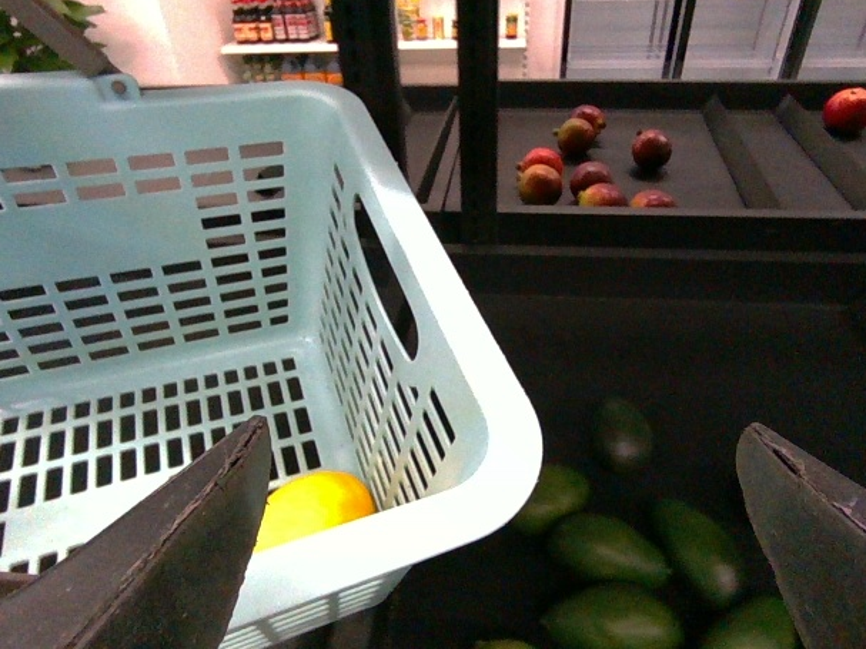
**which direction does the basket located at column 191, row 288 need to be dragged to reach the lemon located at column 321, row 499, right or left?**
right

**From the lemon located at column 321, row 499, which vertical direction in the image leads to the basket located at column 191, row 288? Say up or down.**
up

